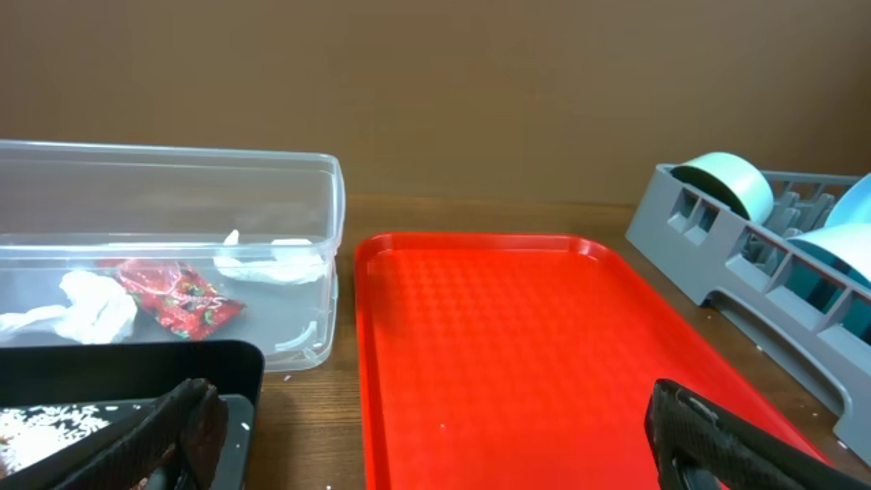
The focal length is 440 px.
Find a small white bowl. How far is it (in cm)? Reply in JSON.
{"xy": [724, 176], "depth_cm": 46.3}
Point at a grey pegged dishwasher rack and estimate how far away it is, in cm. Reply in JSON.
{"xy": [727, 257], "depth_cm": 43.1}
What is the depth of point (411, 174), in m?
0.60
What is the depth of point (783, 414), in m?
0.34
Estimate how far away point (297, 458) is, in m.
0.27
